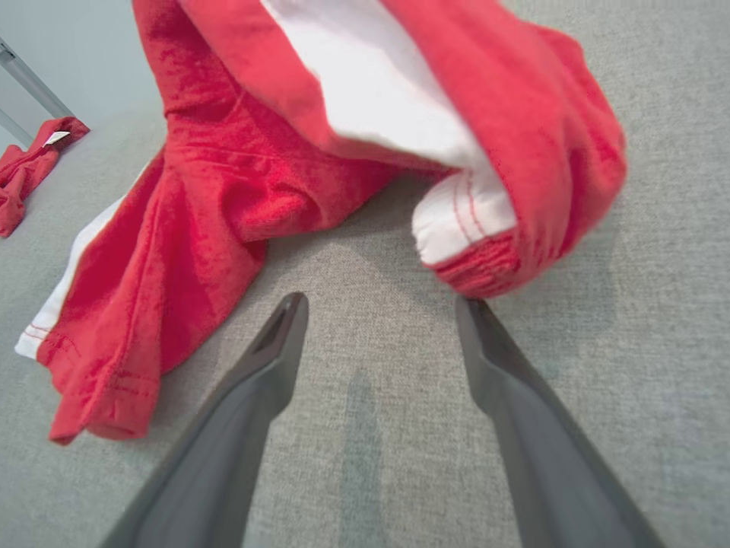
Depth estimate for point 55,87, please. Report lengths in centimetres. ~86.5 cm
Check whether the distance from the camera to point 651,27 exceeds 9 cm. Return a boolean. true
Depth-wise, which is further back, point 195,111 or point 441,221? point 195,111
Point 498,33 to point 703,425, how far (centimetres)? ~10.4 cm
What's the z-distance of point 484,117 from the camera (centimetres)? ~7.2 cm
Work out how far point 498,33 is from the camera's viewpoint. Report lengths in centimetres. ~7.5 cm
Depth of point 703,425 from the viewer (centimetres)? ~8.8 cm
how far away is point 651,27 from point 441,221
Report lengths in centimetres. ~18.7 cm
